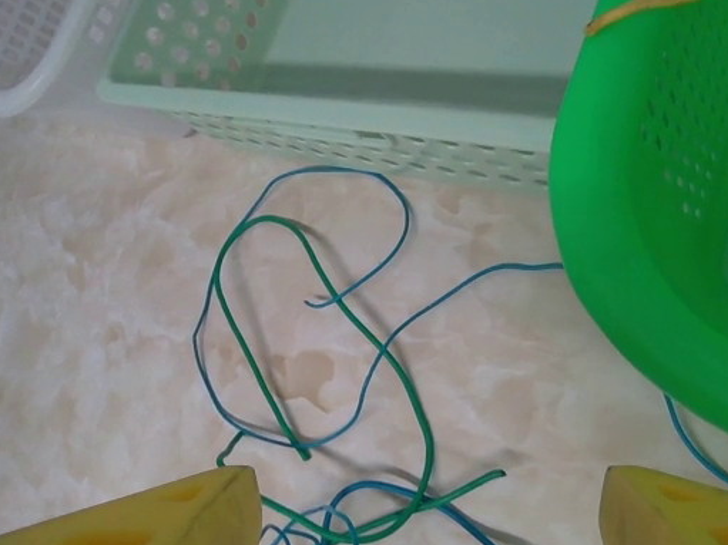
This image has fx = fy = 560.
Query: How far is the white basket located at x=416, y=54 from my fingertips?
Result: The fingertips are 25.3cm from the white basket located at x=416, y=54.
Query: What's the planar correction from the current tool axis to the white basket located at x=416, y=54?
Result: To line the gripper up with the white basket located at x=416, y=54 in its own frame, it should move 0.5cm to the left and 5.2cm up.
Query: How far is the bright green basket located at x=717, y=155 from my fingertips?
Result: The fingertips are 16.6cm from the bright green basket located at x=717, y=155.
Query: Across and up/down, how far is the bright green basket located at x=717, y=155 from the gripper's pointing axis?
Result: The alignment correction needed for the bright green basket located at x=717, y=155 in the gripper's own frame is 10.3cm to the right and 2.7cm up.
